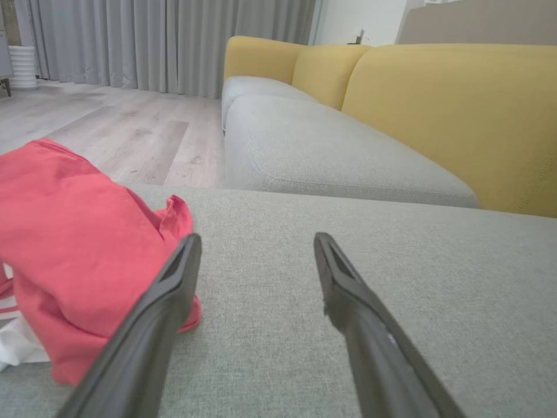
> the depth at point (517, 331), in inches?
8.6
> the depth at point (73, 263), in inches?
5.4
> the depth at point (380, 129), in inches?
47.2
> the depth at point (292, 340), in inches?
7.1
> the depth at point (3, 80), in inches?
81.2
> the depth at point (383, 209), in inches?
15.7
